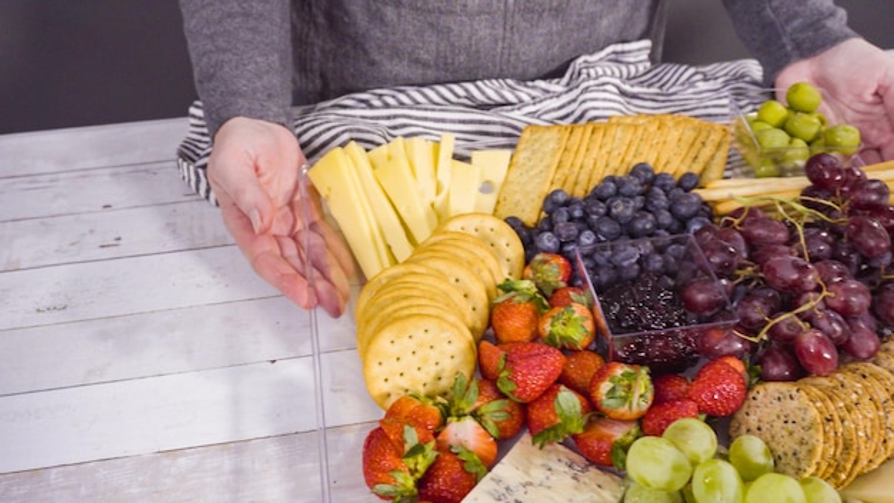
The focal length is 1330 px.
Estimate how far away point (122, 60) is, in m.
1.230
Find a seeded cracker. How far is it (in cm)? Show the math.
Position in the image: (530, 173)
Opposite edges: (510, 216), (550, 126)
Size in pixels = √((550 − 510)² + (216 − 126)²) = 98 px
Real size ≈ 6.5 cm
Distance from the camera = focal length × real size ÷ size in pixels = 1330 × 6.5 ÷ 98 = 88.2 cm
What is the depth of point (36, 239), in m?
0.932
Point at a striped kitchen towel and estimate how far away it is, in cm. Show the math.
Position in the image: (507, 105)
Opposite edges: (177, 152), (760, 75)
Size in pixels = √((760 − 177)² + (152 − 75)²) = 588 px
Real size ≈ 44.1 cm
Distance from the camera = focal length × real size ÷ size in pixels = 1330 × 44.1 ÷ 588 = 99.8 cm
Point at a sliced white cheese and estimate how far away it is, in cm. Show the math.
Position in the image: (349, 209)
Opposite edges: (326, 155), (377, 272)
Size in pixels = √((377 − 326)² + (272 − 155)²) = 128 px
Real size ≈ 8.0 cm
Distance from the camera = focal length × real size ÷ size in pixels = 1330 × 8.0 ÷ 128 = 83.1 cm
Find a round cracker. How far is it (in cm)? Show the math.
Position in the image: (422, 283)
Opposite edges: (362, 289), (461, 293)
Size in pixels = √((461 − 362)² + (293 − 289)²) = 99 px
Real size ≈ 5.8 cm
Distance from the camera = focal length × real size ÷ size in pixels = 1330 × 5.8 ÷ 99 = 77.9 cm
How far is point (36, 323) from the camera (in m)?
0.857
